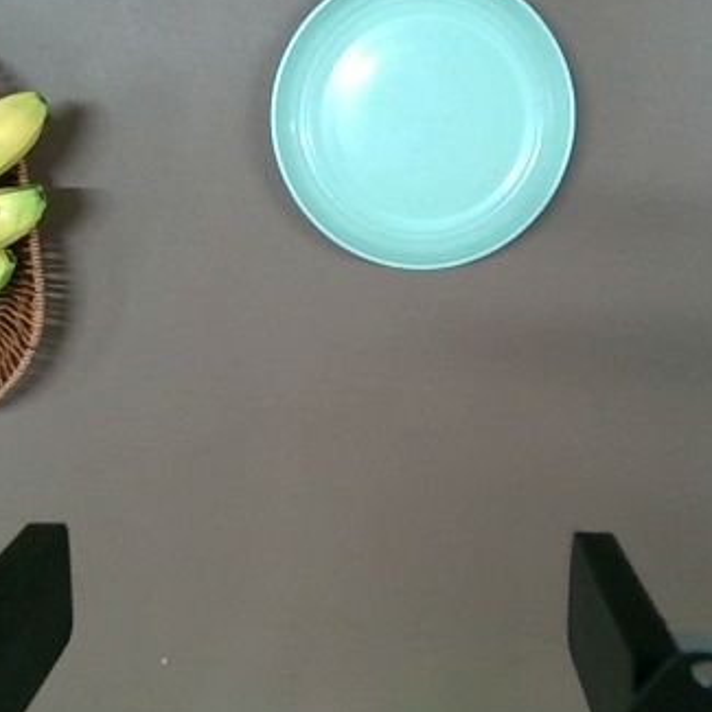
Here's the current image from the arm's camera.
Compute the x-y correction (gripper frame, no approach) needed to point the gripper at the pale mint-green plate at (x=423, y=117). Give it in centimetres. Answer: Right by 4.3 centimetres, then up by 12.2 centimetres
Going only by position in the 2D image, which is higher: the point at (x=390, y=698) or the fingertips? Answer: The fingertips
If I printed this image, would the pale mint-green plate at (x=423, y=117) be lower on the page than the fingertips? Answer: No
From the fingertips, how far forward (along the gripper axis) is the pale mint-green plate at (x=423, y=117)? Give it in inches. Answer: 16.6 inches
